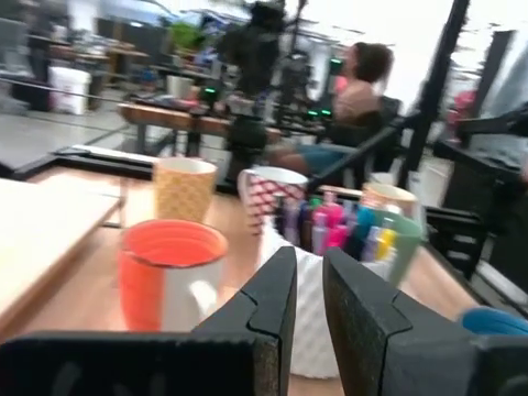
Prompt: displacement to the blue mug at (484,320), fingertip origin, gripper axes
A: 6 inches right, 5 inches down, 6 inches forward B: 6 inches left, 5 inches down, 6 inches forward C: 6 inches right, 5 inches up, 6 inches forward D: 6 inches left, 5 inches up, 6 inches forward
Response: A: 6 inches right, 5 inches down, 6 inches forward

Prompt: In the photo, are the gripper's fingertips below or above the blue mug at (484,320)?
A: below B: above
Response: B: above

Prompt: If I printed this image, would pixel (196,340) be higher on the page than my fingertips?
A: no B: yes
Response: A: no

